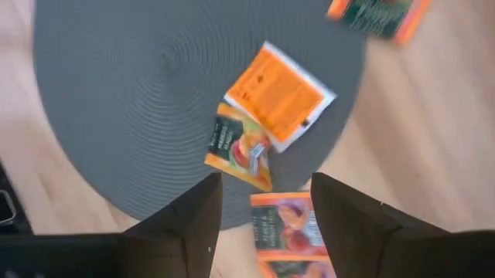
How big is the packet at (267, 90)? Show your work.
Physical span ≈ 7.7 cm
Opposite edges: (244, 71), (310, 126)
Span in pixels = √((310 - 244)² + (126 - 71)²) = 86 px
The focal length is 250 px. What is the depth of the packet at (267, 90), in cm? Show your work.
Depth = focal length · physical span / span in pixels = 250 · 7.7 / 86 = 22.4 cm
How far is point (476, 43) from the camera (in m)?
0.181
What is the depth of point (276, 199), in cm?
23.8
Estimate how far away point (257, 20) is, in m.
0.222
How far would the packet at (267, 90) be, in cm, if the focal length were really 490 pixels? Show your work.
Depth = focal length · physical span / span in pixels = 490 · 7.7 / 86 = 43.9 cm
